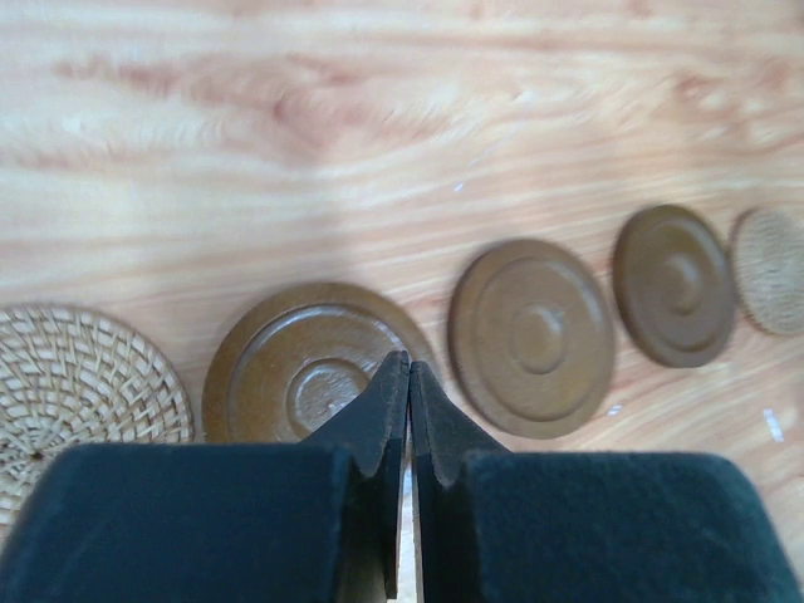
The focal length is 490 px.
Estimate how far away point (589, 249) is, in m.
0.304
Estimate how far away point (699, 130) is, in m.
0.364
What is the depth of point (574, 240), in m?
0.300
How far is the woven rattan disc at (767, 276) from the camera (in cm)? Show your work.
Physical size ~ 9.6 cm
Edge pixels: (767, 209), (767, 331)
Apparent size = 331 - 209 = 122 px
Depth = focal length * physical size / apparent size = 490 * 9.6 / 122 = 38.6 cm
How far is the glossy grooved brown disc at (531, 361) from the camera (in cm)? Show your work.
Physical size ~ 10.6 cm
Edge pixels: (531, 240), (531, 436)
Apparent size = 436 - 240 = 196 px
Depth = focal length * physical size / apparent size = 490 * 10.6 / 196 = 26.5 cm
